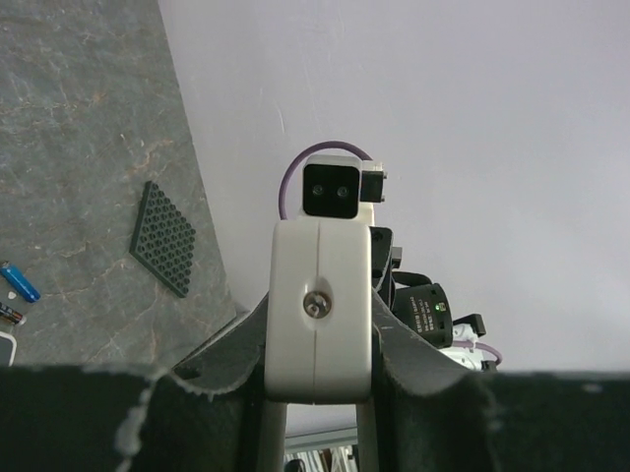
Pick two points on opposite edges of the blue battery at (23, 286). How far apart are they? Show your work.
Physical size: about 4.2 cm
Opposite edges: (2, 263), (36, 300)
Apparent size = sqrt((36 - 2)^2 + (300 - 263)^2) = 50 px
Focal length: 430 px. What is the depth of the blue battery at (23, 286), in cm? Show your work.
Depth = focal length * physical size / apparent size = 430 * 4.2 / 50 = 36.1 cm
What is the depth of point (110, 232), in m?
0.511
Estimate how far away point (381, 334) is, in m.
0.096
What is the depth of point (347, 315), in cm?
8.0
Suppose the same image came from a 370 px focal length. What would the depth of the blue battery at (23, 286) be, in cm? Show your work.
Depth = focal length * physical size / apparent size = 370 * 4.2 / 50 = 31.1 cm
